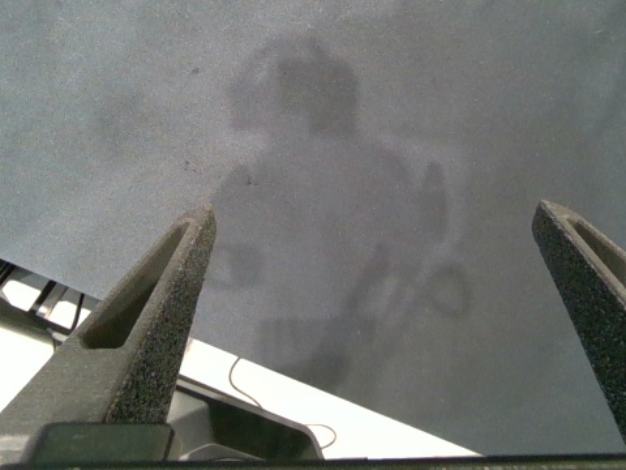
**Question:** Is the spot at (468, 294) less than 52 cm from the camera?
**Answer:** yes

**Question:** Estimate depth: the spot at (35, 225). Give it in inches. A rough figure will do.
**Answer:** The spot at (35, 225) sits about 9 in away.

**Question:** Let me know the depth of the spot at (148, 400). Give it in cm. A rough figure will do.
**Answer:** 8 cm from the camera.

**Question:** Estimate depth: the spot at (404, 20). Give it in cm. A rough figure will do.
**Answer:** That's 20 cm.

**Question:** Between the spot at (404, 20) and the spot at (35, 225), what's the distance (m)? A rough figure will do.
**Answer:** Estimated: 0.21 m.

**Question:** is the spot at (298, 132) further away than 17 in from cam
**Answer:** no

